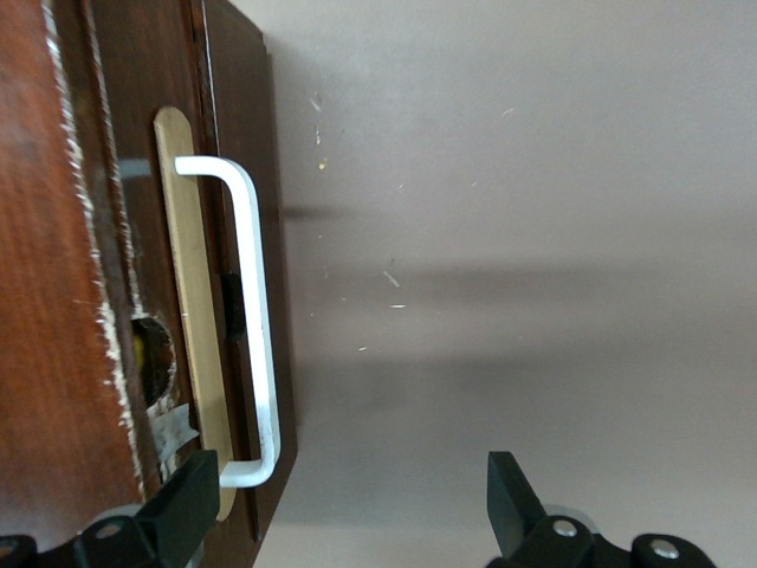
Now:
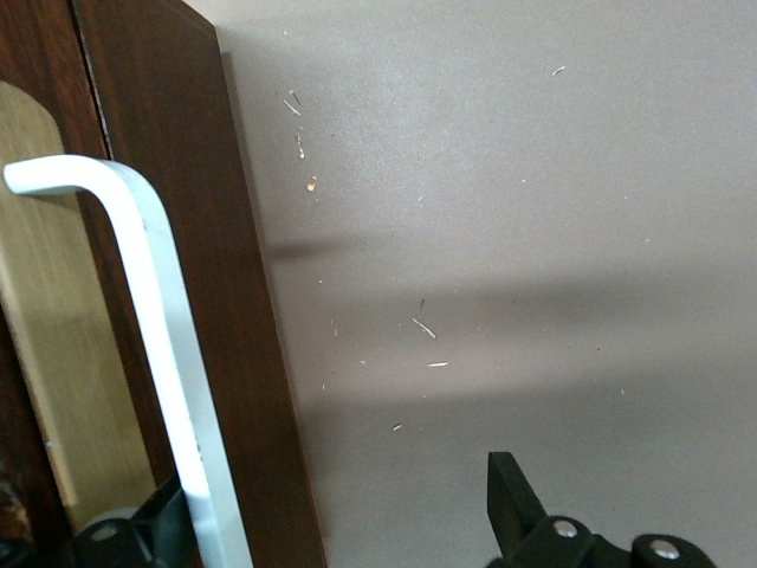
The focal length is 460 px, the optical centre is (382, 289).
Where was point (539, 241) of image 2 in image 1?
[480, 228]
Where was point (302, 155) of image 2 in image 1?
[318, 141]
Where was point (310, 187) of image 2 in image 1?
[321, 166]
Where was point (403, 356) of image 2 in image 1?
[374, 298]
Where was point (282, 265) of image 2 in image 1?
[292, 221]
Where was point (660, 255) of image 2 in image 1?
[558, 248]
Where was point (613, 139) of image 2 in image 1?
[538, 164]
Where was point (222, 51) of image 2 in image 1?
[267, 53]
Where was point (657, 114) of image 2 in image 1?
[568, 152]
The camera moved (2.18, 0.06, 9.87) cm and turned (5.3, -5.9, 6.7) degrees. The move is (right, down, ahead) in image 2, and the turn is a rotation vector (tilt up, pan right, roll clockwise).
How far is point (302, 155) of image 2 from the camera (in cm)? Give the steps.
In image 1: (318, 141)
Lens distortion: small
With the camera's turn undone = (318, 141) rotated by (-5.3, 5.9, -6.7) degrees = (353, 193)
Parallax in x = 353 - 302 = 51 px
Pixels from centre = 353 - 382 = -29 px
Depth = (focal length * move right - pixels from centre * move ahead) / parallax = (460 * 2.18 - (-29) * 9.87) / 51 = (1002.8 - (-286.23)) / 51 = 1289.03 / 51 = 25.3 cm
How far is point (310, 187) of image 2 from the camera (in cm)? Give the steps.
In image 1: (321, 166)
Lens distortion: small
With the camera's turn undone = (321, 166) rotated by (-5.3, 5.9, -6.7) degrees = (358, 216)
Parallax in x = 358 - 310 = 48 px
Pixels from centre = 358 - 382 = -24 px
Depth = (focal length * move right - pixels from centre * move ahead) / parallax = (460 * 2.18 - (-24) * 9.87) / 48 = (1002.8 - (-236.88)) / 48 = 1239.68 / 48 = 25.8 cm
